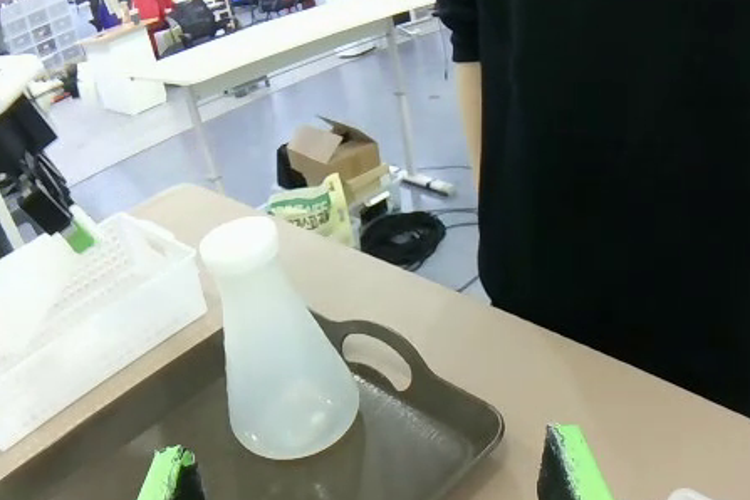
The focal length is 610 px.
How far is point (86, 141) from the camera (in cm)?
463.0
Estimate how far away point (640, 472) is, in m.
0.379
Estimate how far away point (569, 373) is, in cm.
46.9
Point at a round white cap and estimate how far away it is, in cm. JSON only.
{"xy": [242, 245], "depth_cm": 36.5}
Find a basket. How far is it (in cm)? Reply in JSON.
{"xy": [130, 292], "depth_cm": 55.2}
